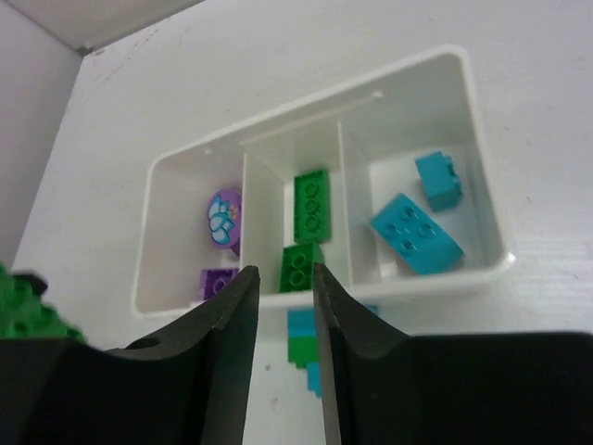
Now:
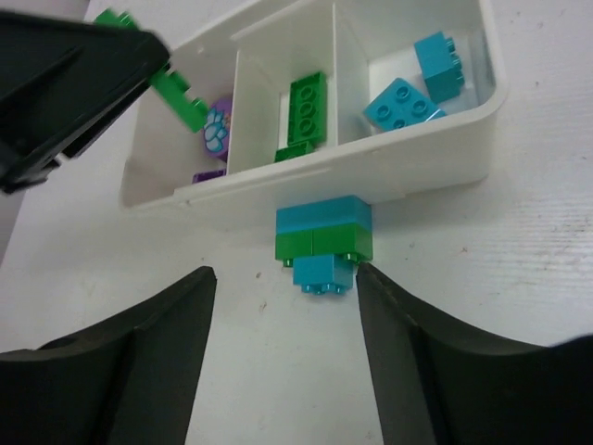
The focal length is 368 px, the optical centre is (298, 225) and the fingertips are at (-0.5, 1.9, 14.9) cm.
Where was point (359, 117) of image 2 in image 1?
[366, 225]
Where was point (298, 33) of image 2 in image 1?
[304, 140]
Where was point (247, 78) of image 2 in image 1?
[254, 176]
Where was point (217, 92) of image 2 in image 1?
[221, 182]
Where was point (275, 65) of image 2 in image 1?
[279, 161]
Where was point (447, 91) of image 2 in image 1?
[447, 203]
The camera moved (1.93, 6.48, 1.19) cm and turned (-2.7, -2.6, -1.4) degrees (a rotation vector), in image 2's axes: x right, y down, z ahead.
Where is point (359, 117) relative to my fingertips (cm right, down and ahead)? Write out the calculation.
Match in image 1: (366, 225)
Lens distortion: small
Corrected for the turn = (366, 225) rotated by (2.7, 2.6, 1.4) degrees = (384, 209)
Parallax in y = 209 - 117 = 92 px
Pixels from centre = 209 - 225 = -16 px
Depth = (focal length × move down - pixels from centre × move ahead) / parallax = (368 × 6.48 - (-16) × 1.19) / 92 = (2384.64 - (-19.04)) / 92 = 2403.68 / 92 = 26.1 cm
Right of the camera = (x - centre x) × depth / focal length = (359 - 298) × 26.1 / 368 = 4.3 cm
Down from the camera = (y - centre y) × depth / focal length = (117 - 225) × 26.1 / 368 = -7.7 cm
Offset = (right, down, depth) - fingertips = (4.3, -7.7, 26.1) - (-0.5, 1.9, 14.9) = (4.8, -9.6, 11.2) cm
Between the fingers? no
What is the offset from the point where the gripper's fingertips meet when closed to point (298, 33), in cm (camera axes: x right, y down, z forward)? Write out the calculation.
Match in image 1: (304, 140)
Lens distortion: small
Corrected for the turn = (304, 140) rotated by (2.7, 2.6, 1.4) degrees = (323, 122)
Parallax in y = 122 - 33 = 89 px
Pixels from centre = 122 - 225 = -103 px
Depth = (focal length × move down - pixels from centre × move ahead) / parallax = (368 × 6.48 - (-103) × 1.19) / 89 = (2384.64 - (-122.57)) / 89 = 2507.21 / 89 = 28.2 cm
Right of the camera = (x - centre x) × depth / focal length = (298 - 298) × 28.2 / 368 = 0.0 cm
Down from the camera = (y - centre y) × depth / focal length = (33 - 225) × 28.2 / 368 = -14.7 cm
Offset = (right, down, depth) - fingertips = (0.0, -14.7, 28.2) - (-0.5, 1.9, 14.9) = (0.5, -16.6, 13.3) cm
Between the fingers? no
